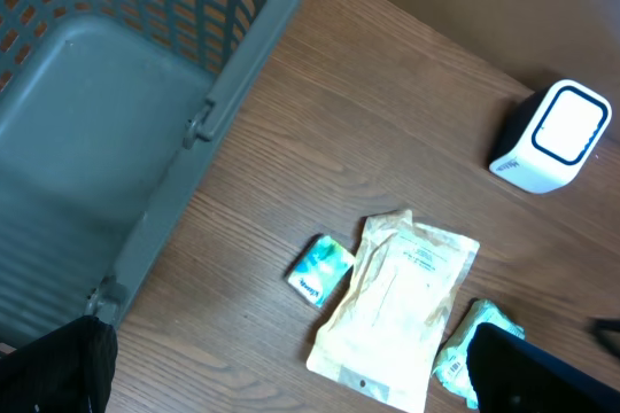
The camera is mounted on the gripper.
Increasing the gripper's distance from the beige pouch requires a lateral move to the left.
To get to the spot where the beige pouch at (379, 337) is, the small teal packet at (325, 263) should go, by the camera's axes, 0.063 m right, 0.087 m down and 0.004 m back.
